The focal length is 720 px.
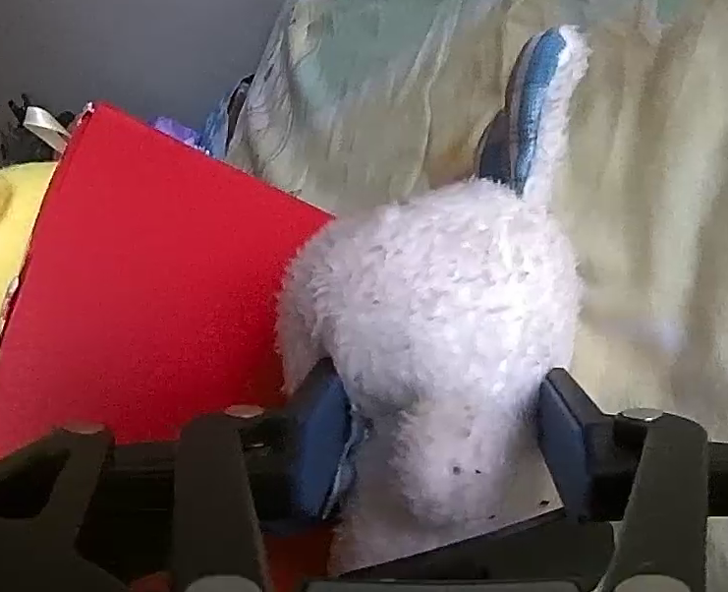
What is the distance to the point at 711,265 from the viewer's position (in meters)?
0.149

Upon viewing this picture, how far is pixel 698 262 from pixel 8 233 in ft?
0.685

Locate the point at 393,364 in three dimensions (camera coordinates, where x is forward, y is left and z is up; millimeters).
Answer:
(127, -5, -12)

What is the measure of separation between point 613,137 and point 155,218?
0.154 meters

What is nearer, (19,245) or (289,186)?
(19,245)

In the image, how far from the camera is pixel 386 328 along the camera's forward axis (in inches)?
5.07

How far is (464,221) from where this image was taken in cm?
13.8

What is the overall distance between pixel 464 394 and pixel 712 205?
79 mm

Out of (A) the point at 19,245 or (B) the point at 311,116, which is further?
(B) the point at 311,116

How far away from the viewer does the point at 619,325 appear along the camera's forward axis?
0.169m

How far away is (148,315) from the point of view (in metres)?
0.239

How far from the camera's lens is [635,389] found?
6.22 inches

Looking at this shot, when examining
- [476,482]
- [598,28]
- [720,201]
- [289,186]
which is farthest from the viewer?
[289,186]

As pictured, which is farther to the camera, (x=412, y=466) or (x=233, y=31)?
(x=233, y=31)

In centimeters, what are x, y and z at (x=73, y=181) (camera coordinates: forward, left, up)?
(23.3, 10.0, 3.6)

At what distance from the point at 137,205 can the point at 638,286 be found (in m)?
0.167

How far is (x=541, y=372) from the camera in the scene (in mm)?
129

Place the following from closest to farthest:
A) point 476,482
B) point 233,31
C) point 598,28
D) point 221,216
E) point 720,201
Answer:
point 476,482 → point 720,201 → point 598,28 → point 221,216 → point 233,31

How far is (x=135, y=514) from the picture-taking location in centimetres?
8.7

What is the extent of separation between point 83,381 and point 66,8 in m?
0.776

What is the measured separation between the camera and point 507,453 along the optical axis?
0.124m

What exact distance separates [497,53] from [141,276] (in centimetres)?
15.8

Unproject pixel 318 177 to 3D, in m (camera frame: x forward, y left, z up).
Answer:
(0.397, 0.025, 0.064)
